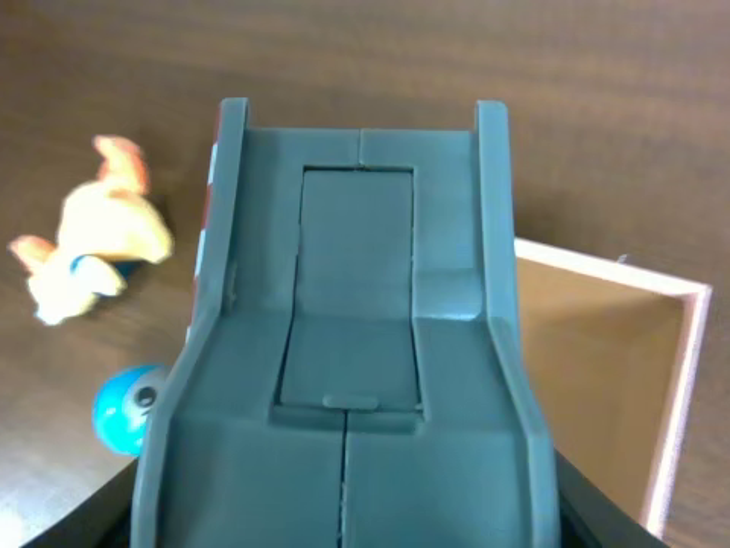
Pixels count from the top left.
Straight-line distance, pixel [674, 413] to pixel [292, 224]? In cm, please. Just the number.
18.2
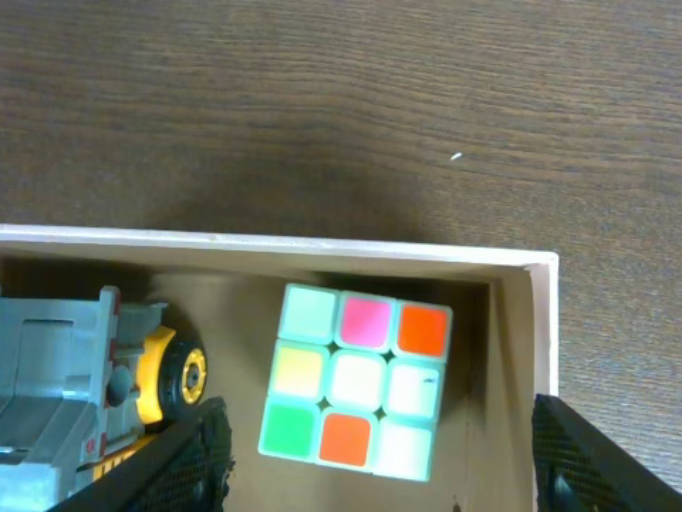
Straight-line distance, pixel [502, 33] to pixel [135, 283]? In cm, please. Just the number.
21.6
